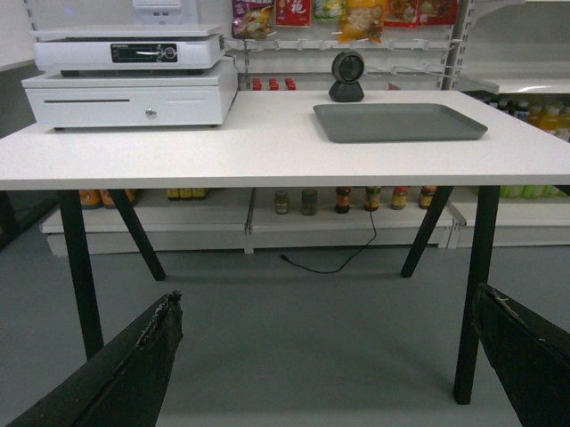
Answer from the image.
Question: Depth estimate for the checkout at [223, 143], please. Give it in m.
Answer: ~0.74 m.

